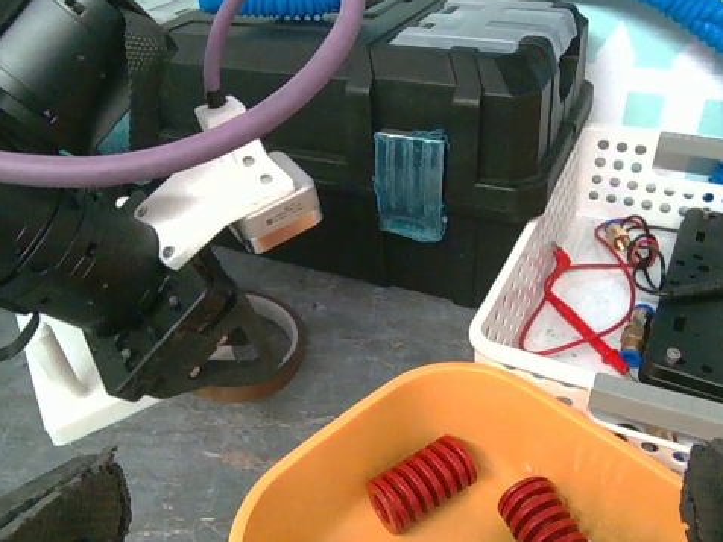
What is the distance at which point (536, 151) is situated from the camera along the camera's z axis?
348 mm

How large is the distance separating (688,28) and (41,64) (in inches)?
16.43

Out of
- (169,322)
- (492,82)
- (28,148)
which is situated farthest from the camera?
(492,82)

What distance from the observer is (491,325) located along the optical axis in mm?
315

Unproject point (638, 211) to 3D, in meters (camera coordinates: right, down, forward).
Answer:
(0.235, -0.050, 0.489)

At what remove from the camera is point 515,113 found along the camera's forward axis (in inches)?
13.03

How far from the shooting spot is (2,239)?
0.716 ft

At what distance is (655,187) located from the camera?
0.477 m

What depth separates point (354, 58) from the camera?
1.201 ft

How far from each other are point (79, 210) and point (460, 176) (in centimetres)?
21.2

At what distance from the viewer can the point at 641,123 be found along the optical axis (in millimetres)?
494

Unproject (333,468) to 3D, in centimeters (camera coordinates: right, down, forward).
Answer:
(-1.3, 9.4, 28.0)

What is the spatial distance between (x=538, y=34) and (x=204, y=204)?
0.232m

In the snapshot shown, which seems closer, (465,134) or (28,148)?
(28,148)

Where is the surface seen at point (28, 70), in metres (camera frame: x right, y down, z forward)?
(-0.110, -0.066, 0.197)

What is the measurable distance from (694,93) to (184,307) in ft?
1.417

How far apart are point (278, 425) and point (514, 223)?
0.631ft

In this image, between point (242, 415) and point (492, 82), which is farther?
point (242, 415)

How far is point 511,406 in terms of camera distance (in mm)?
291

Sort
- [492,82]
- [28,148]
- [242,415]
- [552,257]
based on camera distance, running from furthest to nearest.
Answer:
[552,257] > [242,415] > [492,82] > [28,148]

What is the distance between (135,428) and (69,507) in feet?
1.014

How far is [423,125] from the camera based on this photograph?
35.8cm

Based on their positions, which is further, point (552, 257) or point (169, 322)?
point (552, 257)
